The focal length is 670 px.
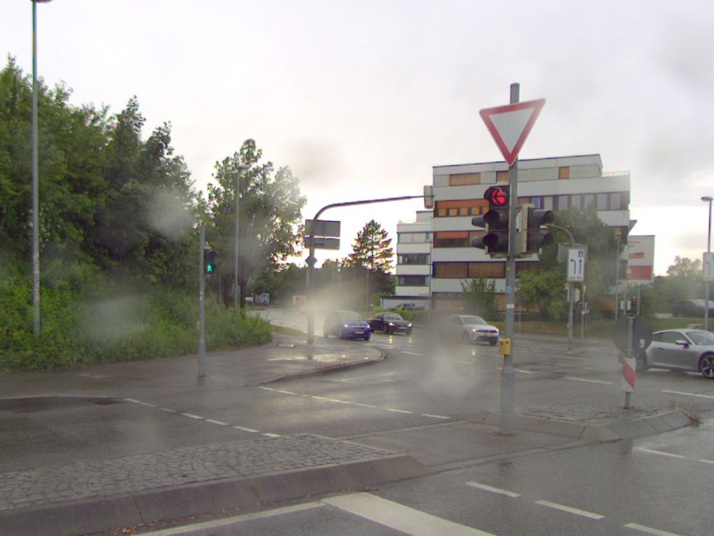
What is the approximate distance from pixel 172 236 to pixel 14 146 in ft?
30.4

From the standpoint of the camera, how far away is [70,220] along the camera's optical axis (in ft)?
67.5

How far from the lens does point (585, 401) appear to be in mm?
10899

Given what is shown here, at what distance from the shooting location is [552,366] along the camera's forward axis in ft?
36.5

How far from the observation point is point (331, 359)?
58.6 feet

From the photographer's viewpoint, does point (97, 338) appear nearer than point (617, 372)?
No

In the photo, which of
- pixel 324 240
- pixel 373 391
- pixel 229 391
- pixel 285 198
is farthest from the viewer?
pixel 285 198

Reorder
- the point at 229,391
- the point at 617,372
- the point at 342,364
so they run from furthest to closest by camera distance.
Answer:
the point at 342,364
the point at 229,391
the point at 617,372

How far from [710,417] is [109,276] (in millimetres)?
17305

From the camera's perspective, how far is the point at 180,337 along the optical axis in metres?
19.6

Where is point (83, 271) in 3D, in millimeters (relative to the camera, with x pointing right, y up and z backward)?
(-8201, -74, -19317)

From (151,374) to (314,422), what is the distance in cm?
592

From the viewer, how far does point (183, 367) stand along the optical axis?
1478 cm

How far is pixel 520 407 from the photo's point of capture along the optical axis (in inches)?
390

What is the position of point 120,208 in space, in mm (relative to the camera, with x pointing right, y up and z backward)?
(-7773, 1905, -21387)

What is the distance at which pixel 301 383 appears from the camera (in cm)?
1368

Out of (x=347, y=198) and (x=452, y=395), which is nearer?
(x=452, y=395)

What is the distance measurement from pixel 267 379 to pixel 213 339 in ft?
25.6

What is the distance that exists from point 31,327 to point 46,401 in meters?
4.88

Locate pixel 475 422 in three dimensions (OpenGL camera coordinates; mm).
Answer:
(1540, -1967, -9138)

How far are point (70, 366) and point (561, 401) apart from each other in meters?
10.4

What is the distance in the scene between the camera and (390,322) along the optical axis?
44.9m
